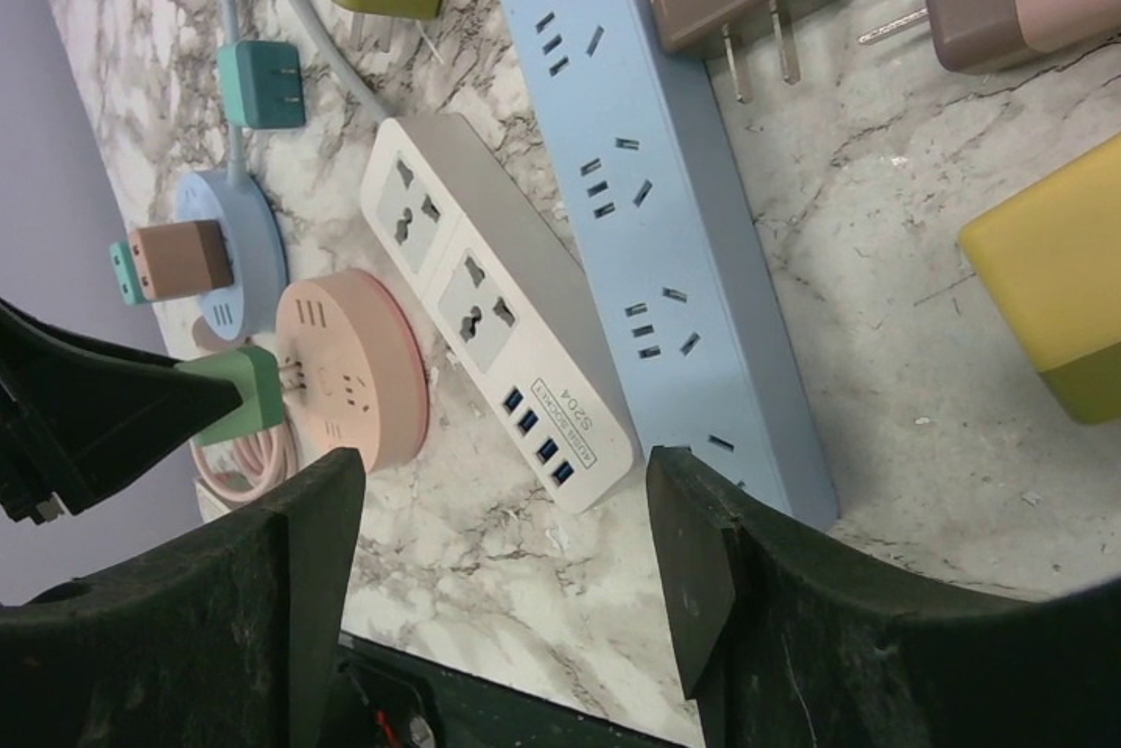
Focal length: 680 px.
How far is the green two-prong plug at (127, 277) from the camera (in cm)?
41.4
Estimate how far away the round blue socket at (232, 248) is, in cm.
40.3
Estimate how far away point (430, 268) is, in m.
0.254
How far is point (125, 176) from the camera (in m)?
0.621
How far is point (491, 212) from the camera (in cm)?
23.7
